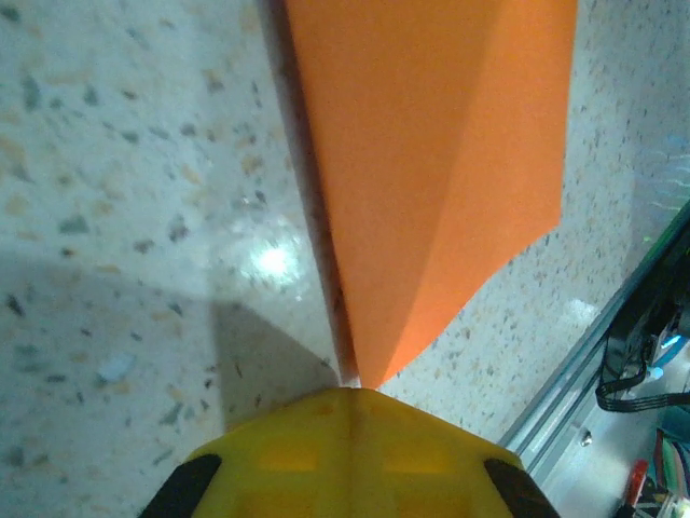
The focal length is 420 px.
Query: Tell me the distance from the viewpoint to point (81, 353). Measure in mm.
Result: about 55 mm
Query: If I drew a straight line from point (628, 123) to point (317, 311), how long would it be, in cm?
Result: about 15.6 cm
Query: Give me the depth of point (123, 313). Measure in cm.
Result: about 5.7 cm
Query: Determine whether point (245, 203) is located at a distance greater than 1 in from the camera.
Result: yes
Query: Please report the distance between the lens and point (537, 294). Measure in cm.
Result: about 15.2 cm
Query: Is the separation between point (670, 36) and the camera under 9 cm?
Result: no
